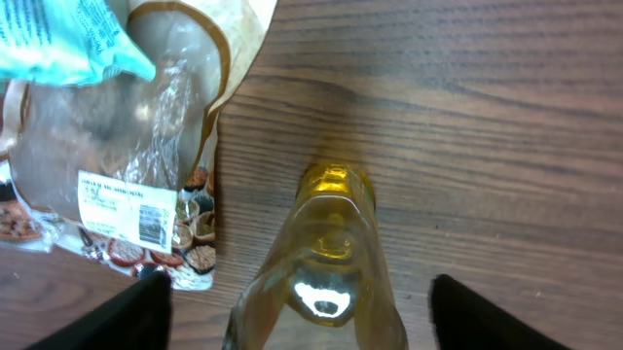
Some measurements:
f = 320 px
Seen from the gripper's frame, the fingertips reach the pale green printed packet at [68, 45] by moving 10.6 cm left, 6.6 cm up and 7.6 cm forward.
